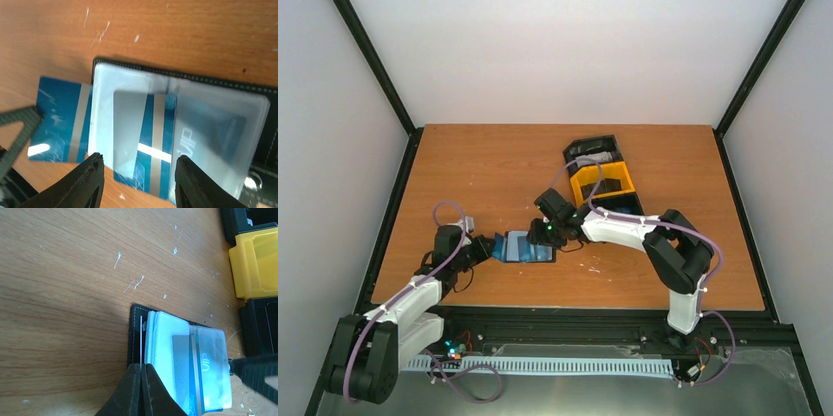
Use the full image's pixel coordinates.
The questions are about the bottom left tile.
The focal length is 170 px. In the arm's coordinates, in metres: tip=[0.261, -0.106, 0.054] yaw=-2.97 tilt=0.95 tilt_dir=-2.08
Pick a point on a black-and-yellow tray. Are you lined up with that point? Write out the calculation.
Black-and-yellow tray: pixel (254, 260)
Where the gripper would land if it went straight down: (102, 369)
Gap right in the image ≈ 0.258 m
Gap up in the image ≈ 0.171 m
Image right, in the arm's axes = (cos(yaw), sin(yaw)) = (cos(-2.97), sin(-2.97)) = (-0.985, -0.171)
Image up, in the arm's axes = (-sin(yaw), cos(yaw)) = (0.171, -0.985)
Move = gap right × image right + gap up × image up = 0.258 × (-0.985, -0.171) + 0.171 × (0.171, -0.985) = (-0.225, -0.213) m
New position = tip + move = (0.261, -0.106) + (-0.225, -0.213) = (0.036, -0.319) m
Distance to move = √((-0.225)² + (-0.213)²) = 0.310 m
Lined up (within 0.02 m)? 0.310 ≥ 0.02, so no
